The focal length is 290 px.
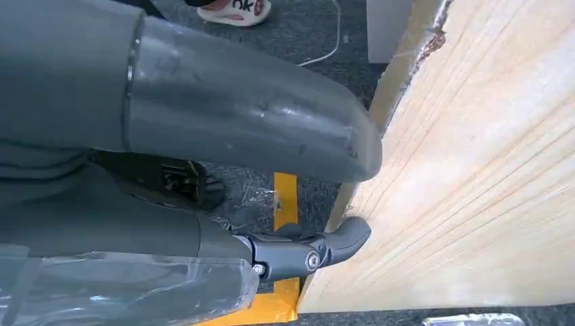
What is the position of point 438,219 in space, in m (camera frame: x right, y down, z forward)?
(0.084, 0.030, 0.163)

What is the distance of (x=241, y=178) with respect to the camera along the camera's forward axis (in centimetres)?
76.0

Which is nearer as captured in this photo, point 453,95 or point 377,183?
point 453,95

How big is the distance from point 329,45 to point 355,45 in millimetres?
94

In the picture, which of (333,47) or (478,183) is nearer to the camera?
(478,183)

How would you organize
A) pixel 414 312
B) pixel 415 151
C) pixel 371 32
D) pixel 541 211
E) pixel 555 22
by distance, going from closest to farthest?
pixel 555 22, pixel 415 151, pixel 541 211, pixel 414 312, pixel 371 32

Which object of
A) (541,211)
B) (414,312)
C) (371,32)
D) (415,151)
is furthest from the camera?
(371,32)

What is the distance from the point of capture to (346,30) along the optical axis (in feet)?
3.412

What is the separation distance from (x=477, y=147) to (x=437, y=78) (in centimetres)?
4.3

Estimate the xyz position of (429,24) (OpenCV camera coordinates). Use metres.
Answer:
(0.031, -0.031, 0.063)

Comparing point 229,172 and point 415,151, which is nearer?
point 415,151

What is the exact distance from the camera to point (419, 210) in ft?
0.497

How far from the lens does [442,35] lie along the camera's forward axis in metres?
0.064

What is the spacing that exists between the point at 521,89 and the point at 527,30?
0.067 ft

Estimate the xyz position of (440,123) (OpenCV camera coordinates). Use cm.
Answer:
(4.7, -1.3, 9.0)

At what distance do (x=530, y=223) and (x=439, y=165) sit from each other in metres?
0.115

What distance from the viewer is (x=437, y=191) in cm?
13.2

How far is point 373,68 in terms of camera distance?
982 mm

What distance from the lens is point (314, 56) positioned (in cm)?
97.6

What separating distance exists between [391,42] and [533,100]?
95.8cm

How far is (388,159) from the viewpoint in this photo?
0.107m

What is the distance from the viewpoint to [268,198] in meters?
0.748

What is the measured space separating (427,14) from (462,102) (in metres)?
0.030
